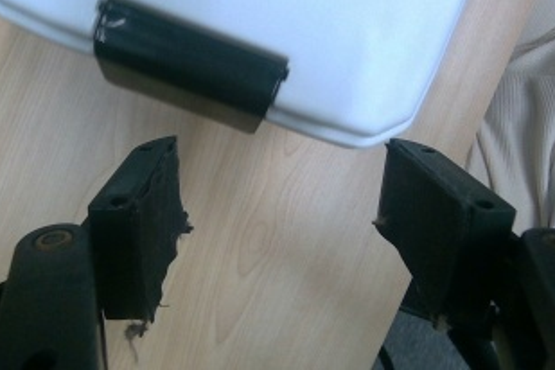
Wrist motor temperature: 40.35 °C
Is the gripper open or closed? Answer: The gripper is open, with a wide gap between its two fingers.
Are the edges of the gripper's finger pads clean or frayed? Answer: Frayed and worn
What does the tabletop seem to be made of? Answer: Light wood or wood laminate
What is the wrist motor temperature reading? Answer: 40.35 °C
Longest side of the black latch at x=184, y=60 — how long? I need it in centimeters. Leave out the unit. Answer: 6.7
